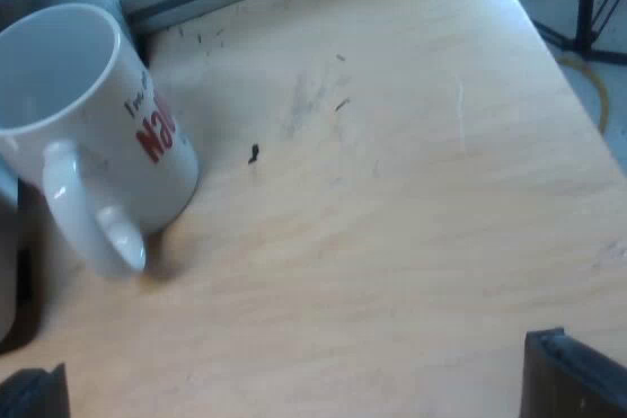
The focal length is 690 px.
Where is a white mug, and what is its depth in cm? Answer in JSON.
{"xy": [59, 94], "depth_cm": 36.0}
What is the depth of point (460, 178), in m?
0.33
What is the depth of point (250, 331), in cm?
31.7
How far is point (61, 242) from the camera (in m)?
0.38
